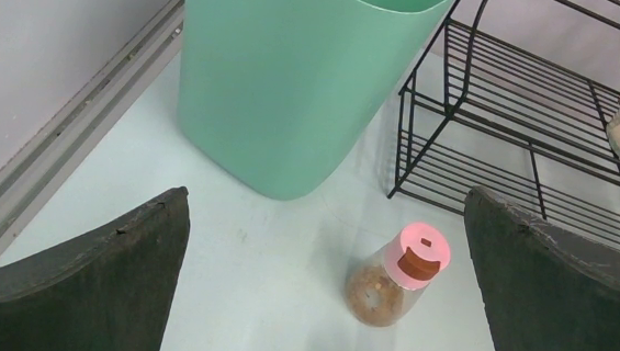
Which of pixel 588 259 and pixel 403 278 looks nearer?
pixel 588 259

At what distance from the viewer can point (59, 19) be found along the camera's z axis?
1.521 ft

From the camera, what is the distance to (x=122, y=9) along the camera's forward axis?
1.882 feet

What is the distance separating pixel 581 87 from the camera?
750 mm

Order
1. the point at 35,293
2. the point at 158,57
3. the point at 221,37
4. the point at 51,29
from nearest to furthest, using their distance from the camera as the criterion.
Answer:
the point at 35,293, the point at 221,37, the point at 51,29, the point at 158,57

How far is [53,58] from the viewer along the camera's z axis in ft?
1.58

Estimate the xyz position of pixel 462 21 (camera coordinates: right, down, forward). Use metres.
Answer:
(0.243, -0.245, 0.724)

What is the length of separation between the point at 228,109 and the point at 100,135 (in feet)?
0.50

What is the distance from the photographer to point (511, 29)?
2.350 feet

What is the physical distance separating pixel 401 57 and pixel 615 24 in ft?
1.41

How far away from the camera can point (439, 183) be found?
593mm

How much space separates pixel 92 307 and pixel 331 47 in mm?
270

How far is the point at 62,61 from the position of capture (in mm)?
499

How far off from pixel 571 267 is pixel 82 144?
49.8 centimetres

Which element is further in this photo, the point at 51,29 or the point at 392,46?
the point at 51,29

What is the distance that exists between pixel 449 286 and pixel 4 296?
486 mm

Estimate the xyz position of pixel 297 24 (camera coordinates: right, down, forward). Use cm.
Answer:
(-0.8, -10.8, 33.0)

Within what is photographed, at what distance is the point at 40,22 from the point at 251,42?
0.726ft

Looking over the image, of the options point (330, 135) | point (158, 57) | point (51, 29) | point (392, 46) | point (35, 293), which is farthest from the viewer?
point (158, 57)

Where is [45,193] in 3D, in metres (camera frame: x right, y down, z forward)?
(-0.240, 0.016, 0.440)

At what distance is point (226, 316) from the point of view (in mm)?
419

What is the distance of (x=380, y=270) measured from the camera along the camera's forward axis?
41.7 centimetres

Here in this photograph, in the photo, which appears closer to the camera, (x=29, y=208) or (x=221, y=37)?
(x=221, y=37)
